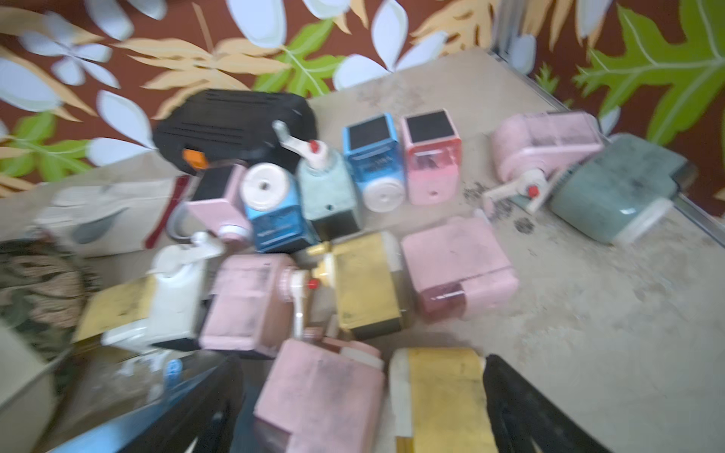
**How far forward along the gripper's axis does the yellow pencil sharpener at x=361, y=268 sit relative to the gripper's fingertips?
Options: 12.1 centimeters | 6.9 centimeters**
12.1 centimeters

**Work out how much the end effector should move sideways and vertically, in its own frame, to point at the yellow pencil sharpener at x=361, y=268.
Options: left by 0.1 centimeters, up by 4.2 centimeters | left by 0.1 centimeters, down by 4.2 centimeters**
left by 0.1 centimeters, down by 4.2 centimeters

